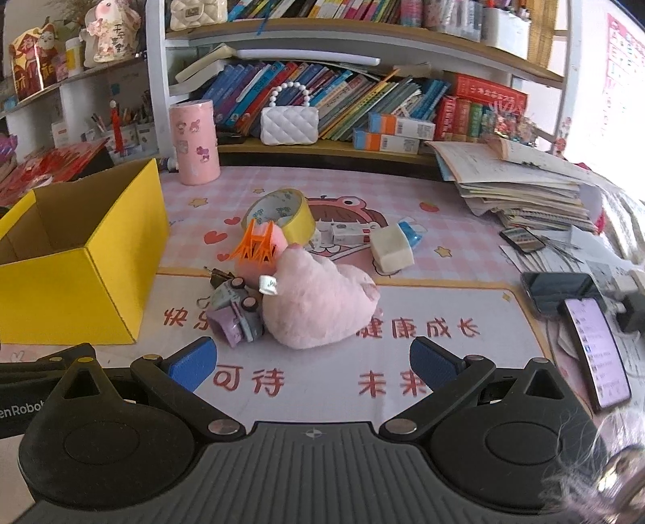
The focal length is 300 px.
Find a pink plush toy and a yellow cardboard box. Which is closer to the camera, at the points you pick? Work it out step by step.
Pink plush toy: pixel (323, 301), depth ≈ 22.9 cm
Yellow cardboard box: pixel (81, 248), depth ≈ 18.4 cm
Depths: 18.4 < 22.9
Closer: yellow cardboard box
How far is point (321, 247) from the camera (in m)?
0.393
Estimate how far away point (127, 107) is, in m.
0.761
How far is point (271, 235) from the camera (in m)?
0.260
